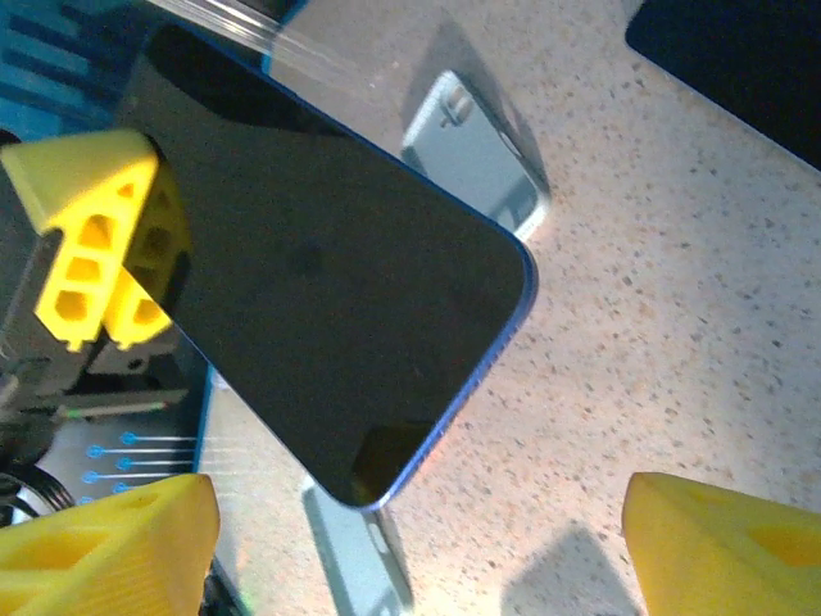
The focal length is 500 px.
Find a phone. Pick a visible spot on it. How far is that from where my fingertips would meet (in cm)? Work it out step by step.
Where the fingertips would meet: pixel (419, 499), depth ≈ 9.3 cm
Phone: pixel (349, 295), depth ≈ 11.3 cm
Forward = object depth - fingertip depth = 11.3 - 9.3 = 2.0 cm
Right of the fingertips ≈ -1.5 cm
Down from the fingertips ≈ -3.8 cm
Total distance = √(forward² + right² + down²) = √(2.0² + (-1.5)² + (-3.8)²) = 4.5 cm
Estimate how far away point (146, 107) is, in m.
0.151
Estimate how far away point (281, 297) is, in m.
0.123
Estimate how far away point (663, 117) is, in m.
0.225
